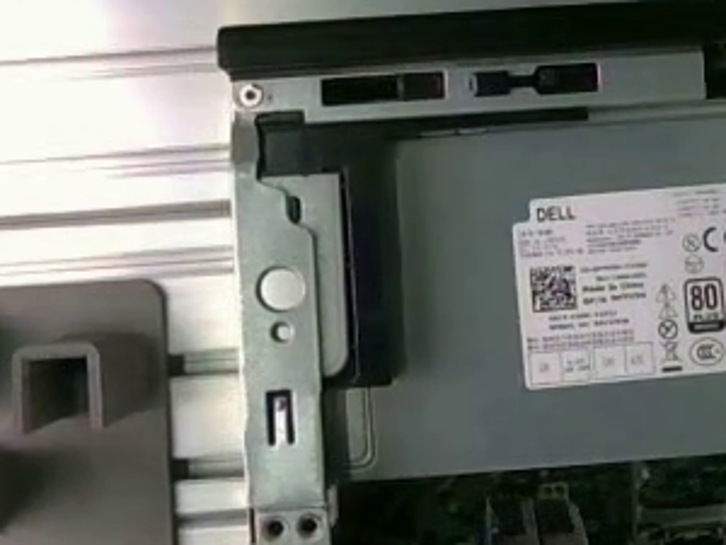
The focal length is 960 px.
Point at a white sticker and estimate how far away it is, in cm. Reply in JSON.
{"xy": [657, 282], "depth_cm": 21.7}
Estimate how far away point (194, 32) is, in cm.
37.8
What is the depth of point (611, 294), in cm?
21.7
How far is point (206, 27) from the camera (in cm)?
37.9
